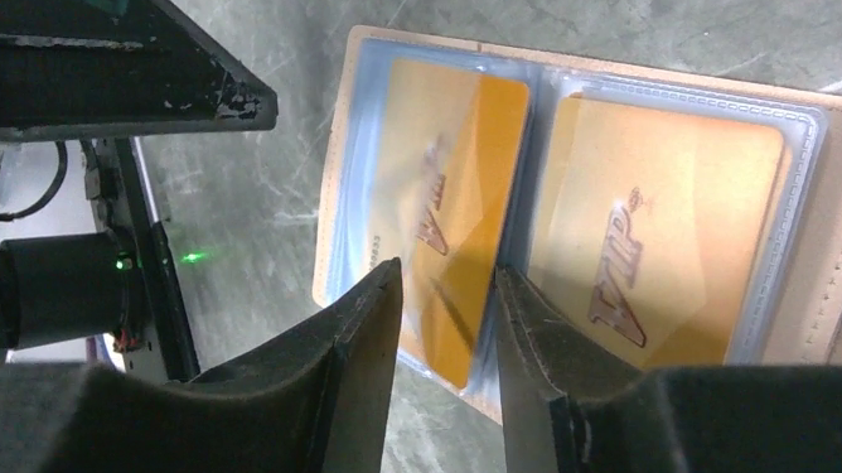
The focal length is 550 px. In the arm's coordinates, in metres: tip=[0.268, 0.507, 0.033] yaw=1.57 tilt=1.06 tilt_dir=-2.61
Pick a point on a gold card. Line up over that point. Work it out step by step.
Gold card: at (663, 179)
Spot straight below the gripper: (460, 272)
Gap right in the picture ≈ 0.058 m
Gap up in the picture ≈ 0.024 m
Picture right, in the arm's axes = (cos(yaw), sin(yaw)) = (cos(1.57), sin(1.57)) = (0.001, 1.000)
Picture up, in the arm's axes = (-sin(yaw), cos(yaw)) = (-1.000, 0.001)
Move = gap right * picture right + gap up * picture up = 0.058 * (0.001, 1.000) + 0.024 * (-1.000, 0.001) = (-0.024, 0.058) m
Target = tip + move = (0.268, 0.507) + (-0.024, 0.058) = (0.244, 0.565) m
Distance to move = sqrt((-0.024)^2 + 0.058^2) = 0.063 m
Lined up already (within 0.02 m)? 0.063 >= 0.02, so no
